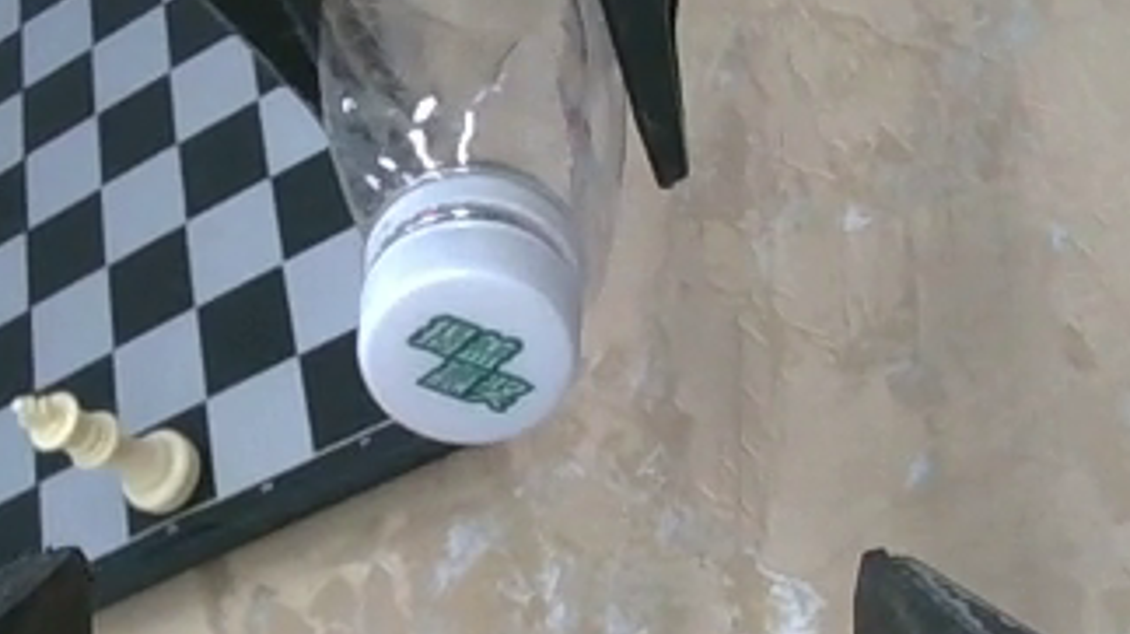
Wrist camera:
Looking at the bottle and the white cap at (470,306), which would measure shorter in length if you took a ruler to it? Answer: white cap
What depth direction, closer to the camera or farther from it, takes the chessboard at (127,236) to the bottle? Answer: closer
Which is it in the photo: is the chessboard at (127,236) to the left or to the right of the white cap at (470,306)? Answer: left
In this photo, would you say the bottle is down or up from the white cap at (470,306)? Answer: up
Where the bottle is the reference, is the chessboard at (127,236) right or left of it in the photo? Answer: left
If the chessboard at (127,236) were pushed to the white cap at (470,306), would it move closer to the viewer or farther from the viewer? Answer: closer
